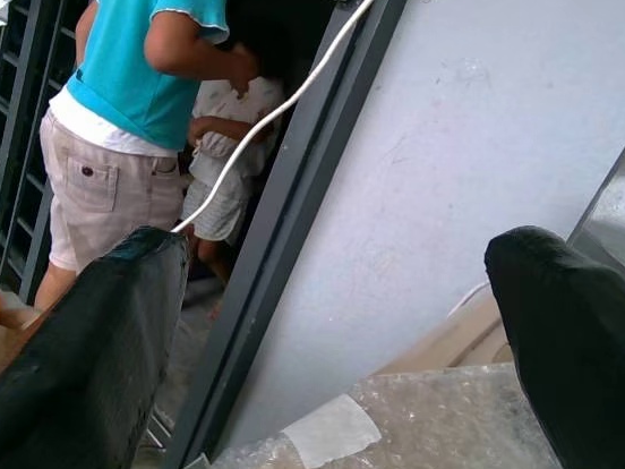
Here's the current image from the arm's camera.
What's the distance to the spot at pixel 422,100 from the camera position?
[A] 238.1 in
[B] 115.1 in
[C] 55.6 in
[D] 26.9 in
[D]
Check whether the spot at pixel 549,258 lies at a greater depth than the spot at pixel 378,138.
[A] Yes
[B] No
[B]
Estimate how far from the lens the spot at pixel 609,71 is.
[A] 35.4 in
[B] 21.1 in
[C] 59.5 in
[D] 12.5 in
[B]
For the spot at pixel 366,221 and the spot at pixel 585,327, whose distance to the camera is larger?
[A] the spot at pixel 585,327
[B] the spot at pixel 366,221
[B]
